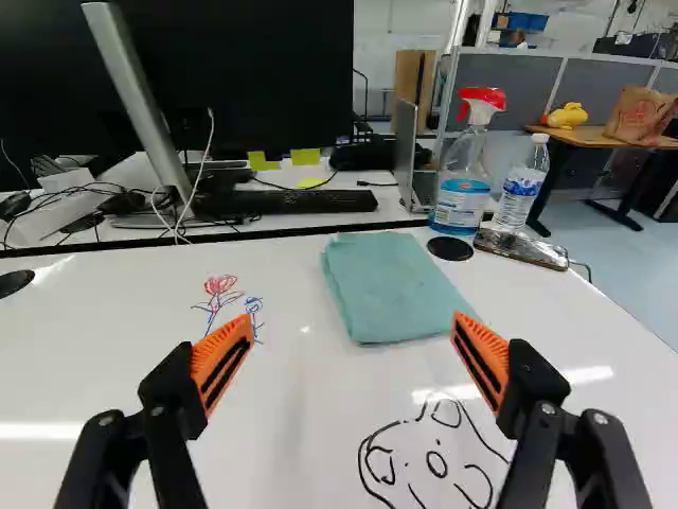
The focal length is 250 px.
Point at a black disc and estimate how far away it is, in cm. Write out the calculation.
Position in the image: (448, 248)
Edges: (428, 248), (471, 248)
Size in pixels = 471 − 428 = 43 px
True size ≈ 8.8 cm
Depth = focal length × true size / size in pixels = 250 × 8.8 / 43 = 51.2 cm
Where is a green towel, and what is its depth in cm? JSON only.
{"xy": [392, 294], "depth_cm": 38.9}
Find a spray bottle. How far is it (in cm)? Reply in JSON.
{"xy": [462, 190], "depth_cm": 49.8}
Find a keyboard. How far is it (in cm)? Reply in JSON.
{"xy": [344, 200], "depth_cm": 63.7}
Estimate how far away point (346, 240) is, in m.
0.507
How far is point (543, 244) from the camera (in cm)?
50.6
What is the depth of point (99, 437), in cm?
9.4
